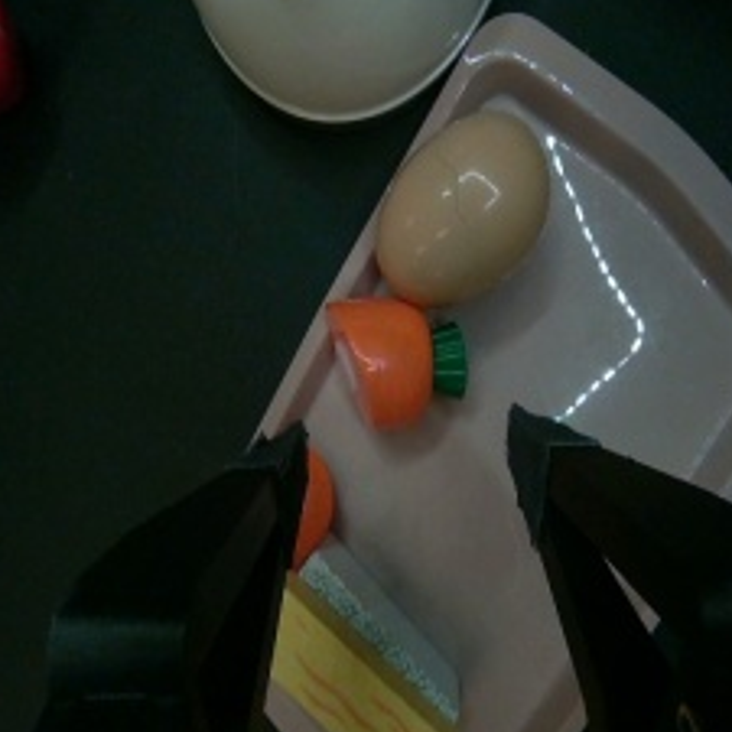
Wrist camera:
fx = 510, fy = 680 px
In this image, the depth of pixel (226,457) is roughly 22 cm.
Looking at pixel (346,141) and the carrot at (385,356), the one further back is pixel (346,141).
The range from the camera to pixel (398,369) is 17 cm.
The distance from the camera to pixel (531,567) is 20 cm.
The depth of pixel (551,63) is 18 cm.
